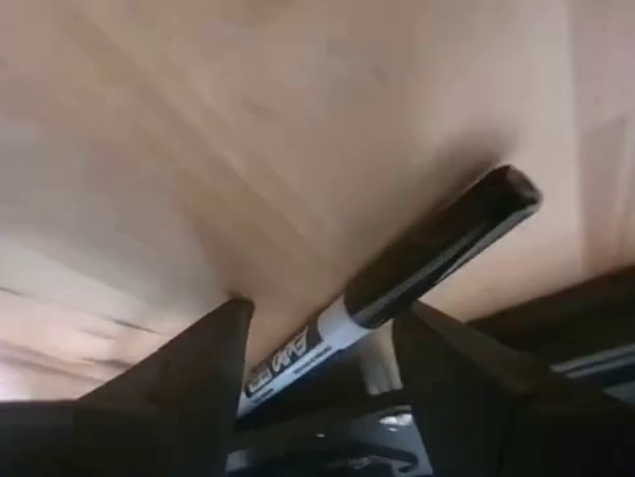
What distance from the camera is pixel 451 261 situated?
8.4 centimetres

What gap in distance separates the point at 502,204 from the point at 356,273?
0.119 ft

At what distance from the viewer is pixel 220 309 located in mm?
89

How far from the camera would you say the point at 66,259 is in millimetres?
81

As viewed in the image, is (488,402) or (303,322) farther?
(303,322)

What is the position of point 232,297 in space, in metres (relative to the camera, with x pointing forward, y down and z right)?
(0.098, 0.014, -0.020)

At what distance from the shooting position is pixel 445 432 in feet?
0.267

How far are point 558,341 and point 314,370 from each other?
0.075 meters

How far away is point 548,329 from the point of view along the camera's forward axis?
0.136m

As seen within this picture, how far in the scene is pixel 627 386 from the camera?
0.450ft

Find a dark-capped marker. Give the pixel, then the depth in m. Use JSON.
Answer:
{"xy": [423, 270], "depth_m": 0.087}

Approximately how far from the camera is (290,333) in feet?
0.397

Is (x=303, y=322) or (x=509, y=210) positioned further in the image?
(x=303, y=322)

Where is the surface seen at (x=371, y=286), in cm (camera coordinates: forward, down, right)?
(9.5, 1.1, 1.1)

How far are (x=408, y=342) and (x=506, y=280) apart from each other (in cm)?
3.7

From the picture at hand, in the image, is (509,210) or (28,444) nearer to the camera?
(28,444)

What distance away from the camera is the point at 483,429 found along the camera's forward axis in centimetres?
6.9
